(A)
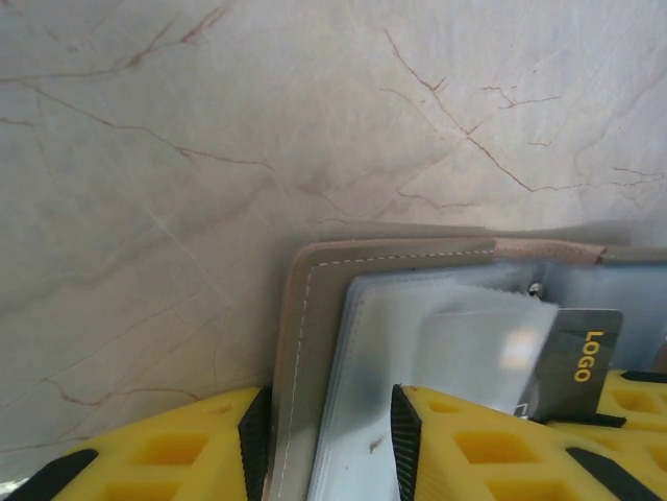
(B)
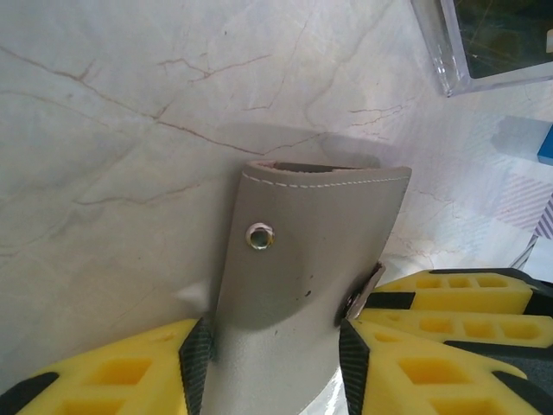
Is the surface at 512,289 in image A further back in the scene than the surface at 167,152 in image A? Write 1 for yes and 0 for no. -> 1
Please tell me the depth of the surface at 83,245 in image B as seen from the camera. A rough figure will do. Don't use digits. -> sixty-seven millimetres
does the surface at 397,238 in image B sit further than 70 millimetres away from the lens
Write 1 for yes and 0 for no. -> 1
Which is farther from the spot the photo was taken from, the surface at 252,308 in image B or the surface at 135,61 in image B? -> the surface at 252,308 in image B
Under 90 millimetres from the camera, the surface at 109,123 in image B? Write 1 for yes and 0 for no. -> 1
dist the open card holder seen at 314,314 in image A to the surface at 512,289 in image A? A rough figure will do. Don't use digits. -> sixty millimetres
